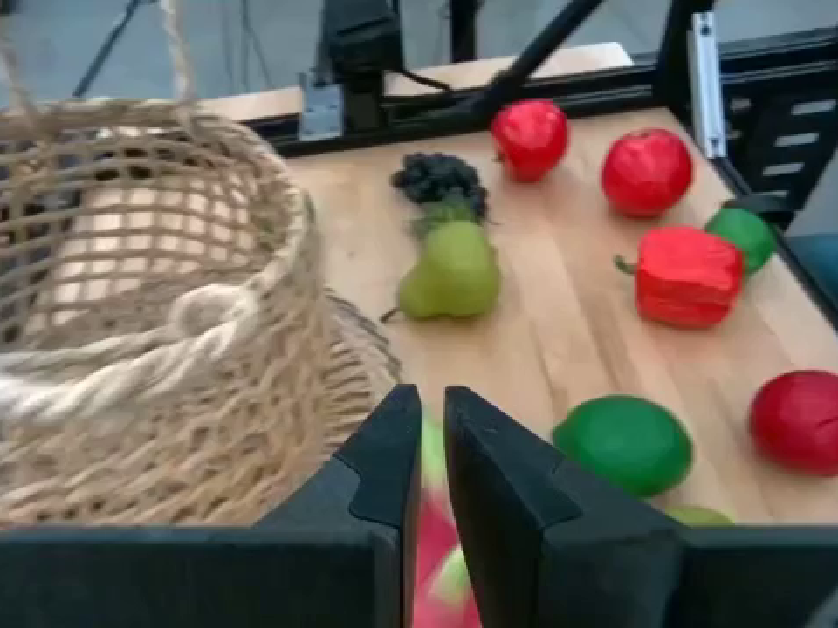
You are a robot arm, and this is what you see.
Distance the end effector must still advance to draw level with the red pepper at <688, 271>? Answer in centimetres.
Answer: 32.1cm
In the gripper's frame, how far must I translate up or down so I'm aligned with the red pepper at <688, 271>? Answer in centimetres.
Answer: down 5.6cm
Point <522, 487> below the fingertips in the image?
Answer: yes
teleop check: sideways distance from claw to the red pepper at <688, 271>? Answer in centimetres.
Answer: right 22.7cm
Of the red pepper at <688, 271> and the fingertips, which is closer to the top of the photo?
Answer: the red pepper at <688, 271>
